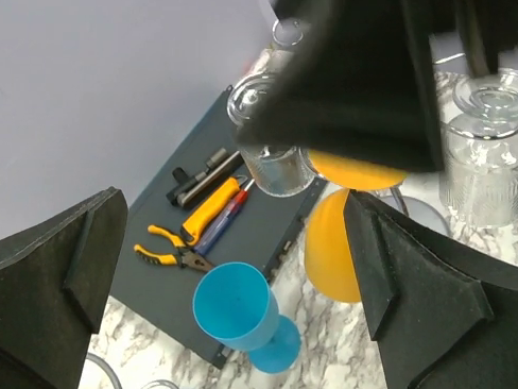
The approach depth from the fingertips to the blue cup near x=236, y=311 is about 8.8 centimeters.
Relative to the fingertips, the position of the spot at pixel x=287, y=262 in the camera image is lower.
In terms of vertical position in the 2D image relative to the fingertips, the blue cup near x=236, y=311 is further down.
